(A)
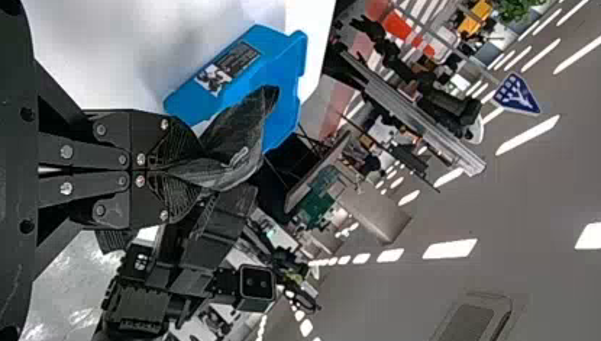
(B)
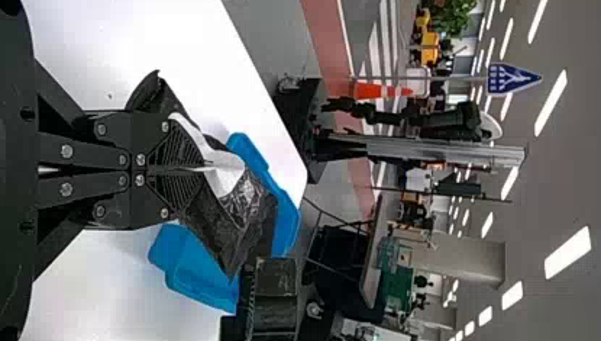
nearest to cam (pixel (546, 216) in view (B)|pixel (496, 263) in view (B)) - pixel (546, 216) in view (B)
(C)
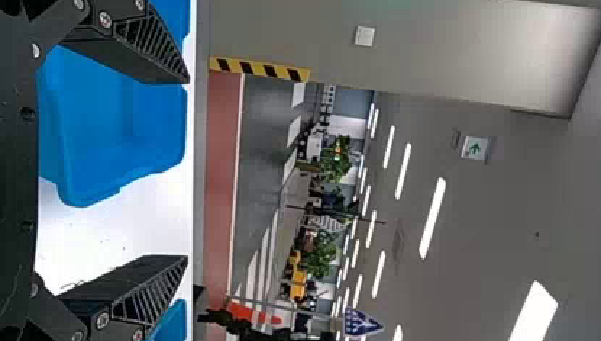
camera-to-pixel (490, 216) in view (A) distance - 4.16 m
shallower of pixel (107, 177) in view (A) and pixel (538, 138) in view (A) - pixel (107, 177) in view (A)
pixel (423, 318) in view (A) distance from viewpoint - 3.75 m
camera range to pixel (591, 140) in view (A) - 3.48 m
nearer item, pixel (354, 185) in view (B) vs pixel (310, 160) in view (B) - pixel (310, 160) in view (B)
